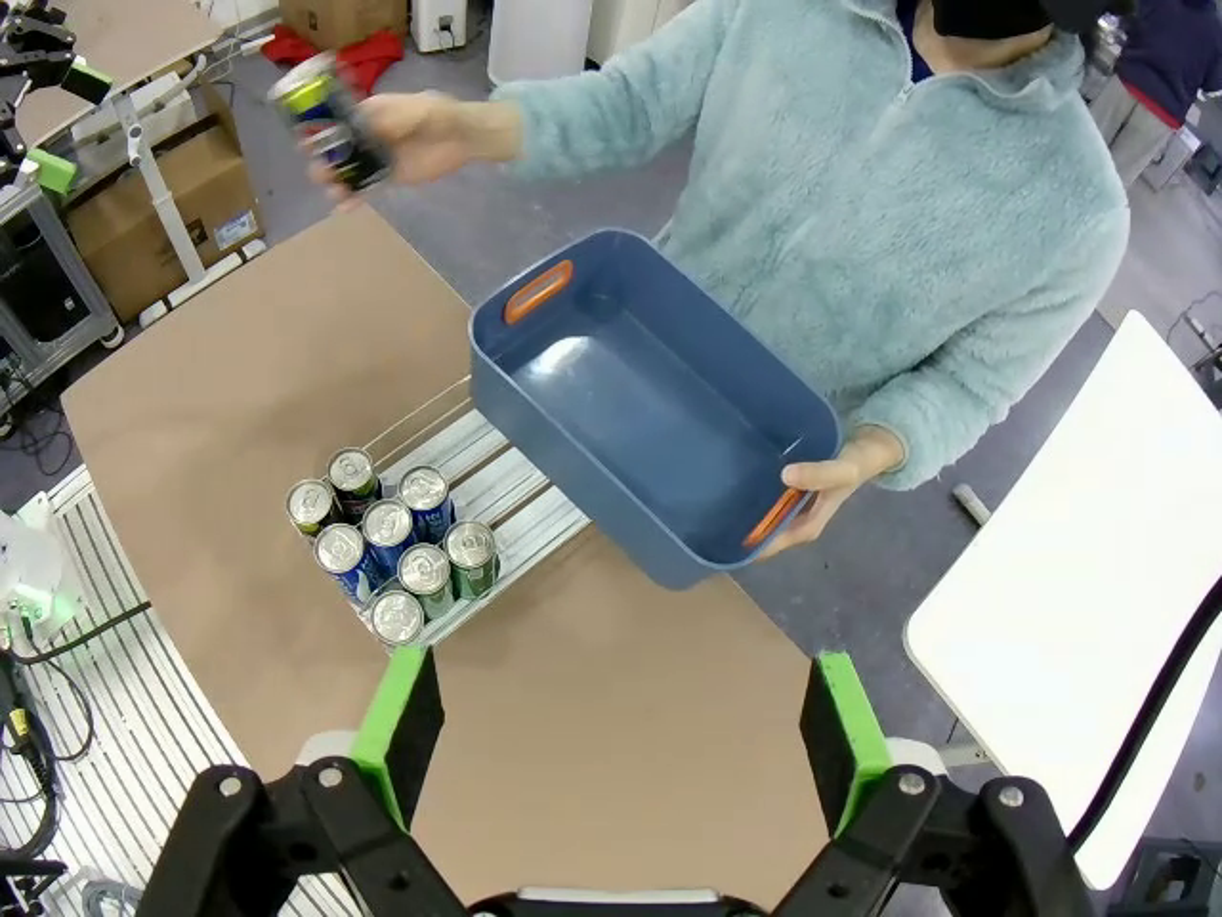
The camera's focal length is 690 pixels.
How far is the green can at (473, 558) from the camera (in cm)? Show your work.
Actual size ≈ 4.8 cm
Opposite edges: (450, 564), (497, 553)
Apparent size = √((497 − 450)² + (564 − 553)²) = 48 px
Depth = focal length × actual size ÷ apparent size = 690 × 4.8 ÷ 48 = 69.0 cm
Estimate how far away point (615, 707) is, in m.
0.76
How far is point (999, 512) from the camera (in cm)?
96.6
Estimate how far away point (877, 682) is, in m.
1.74
